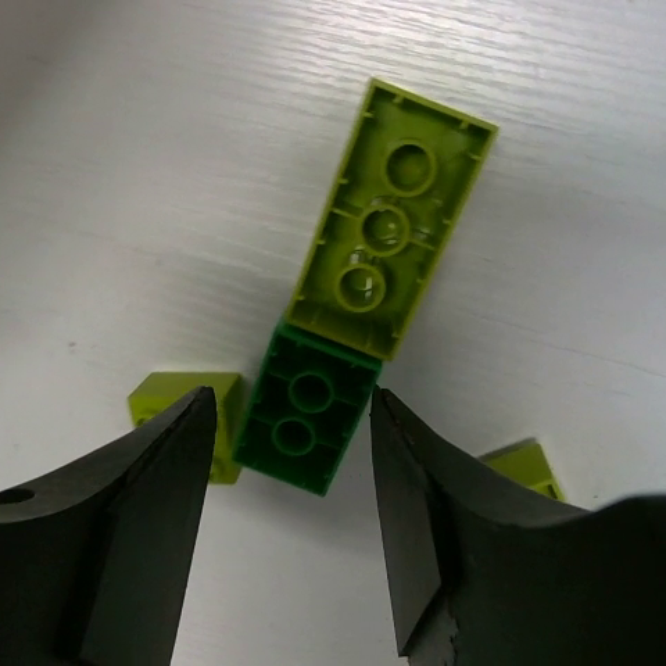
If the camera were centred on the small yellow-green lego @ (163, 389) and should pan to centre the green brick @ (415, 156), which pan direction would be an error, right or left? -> Left
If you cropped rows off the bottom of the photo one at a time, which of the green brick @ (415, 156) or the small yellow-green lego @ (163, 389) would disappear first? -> The small yellow-green lego
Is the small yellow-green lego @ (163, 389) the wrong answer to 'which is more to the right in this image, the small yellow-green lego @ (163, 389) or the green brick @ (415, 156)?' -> Yes
